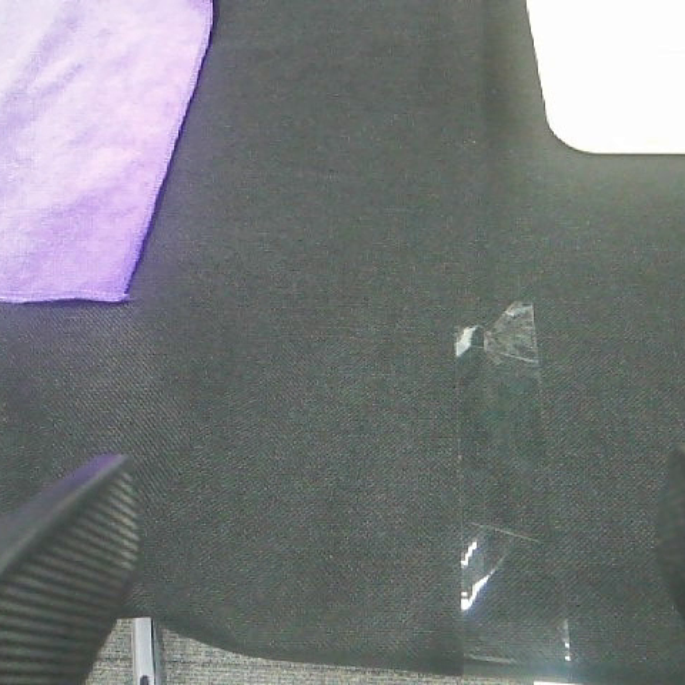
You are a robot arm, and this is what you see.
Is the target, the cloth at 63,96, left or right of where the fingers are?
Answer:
Left
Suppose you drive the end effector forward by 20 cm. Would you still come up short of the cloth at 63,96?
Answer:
Yes
